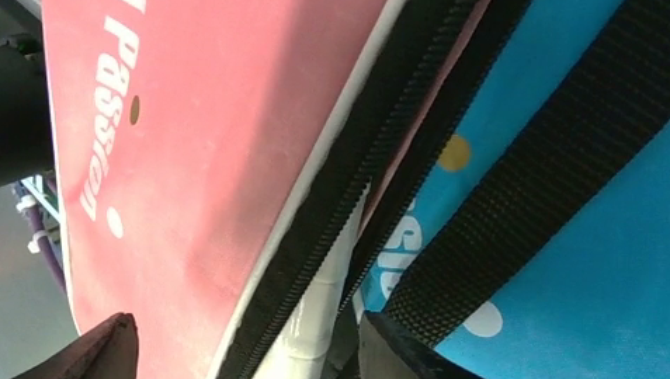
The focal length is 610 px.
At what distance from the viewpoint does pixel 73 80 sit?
0.633ft

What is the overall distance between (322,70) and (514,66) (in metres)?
0.038

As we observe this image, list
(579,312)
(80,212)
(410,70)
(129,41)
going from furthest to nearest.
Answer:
(80,212) > (129,41) > (579,312) > (410,70)

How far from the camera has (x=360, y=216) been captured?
5.21 inches

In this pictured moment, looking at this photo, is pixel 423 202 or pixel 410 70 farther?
pixel 423 202

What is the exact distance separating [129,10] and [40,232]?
0.795ft

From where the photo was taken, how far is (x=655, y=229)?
0.121 meters

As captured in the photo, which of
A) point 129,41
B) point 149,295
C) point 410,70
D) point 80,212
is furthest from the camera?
point 80,212

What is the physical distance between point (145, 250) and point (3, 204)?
0.863ft

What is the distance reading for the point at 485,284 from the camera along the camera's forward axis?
0.467ft

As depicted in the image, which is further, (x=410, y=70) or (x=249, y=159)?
(x=249, y=159)

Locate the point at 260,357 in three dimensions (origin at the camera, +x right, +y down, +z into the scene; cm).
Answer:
(-2.0, 4.4, 15.5)

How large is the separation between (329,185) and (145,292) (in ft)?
0.303

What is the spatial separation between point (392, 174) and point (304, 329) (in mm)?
45

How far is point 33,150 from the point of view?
0.861ft

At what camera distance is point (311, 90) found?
0.397 ft

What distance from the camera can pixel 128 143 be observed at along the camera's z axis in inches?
6.91

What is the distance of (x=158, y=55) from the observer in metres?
0.155

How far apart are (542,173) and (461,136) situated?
1.9 centimetres

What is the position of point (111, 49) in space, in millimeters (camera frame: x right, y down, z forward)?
(-64, -40, 172)

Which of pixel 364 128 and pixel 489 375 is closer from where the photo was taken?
pixel 364 128

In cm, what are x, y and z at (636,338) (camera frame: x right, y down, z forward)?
(6.0, 3.0, 12.8)

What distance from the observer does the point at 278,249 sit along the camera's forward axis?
0.450ft
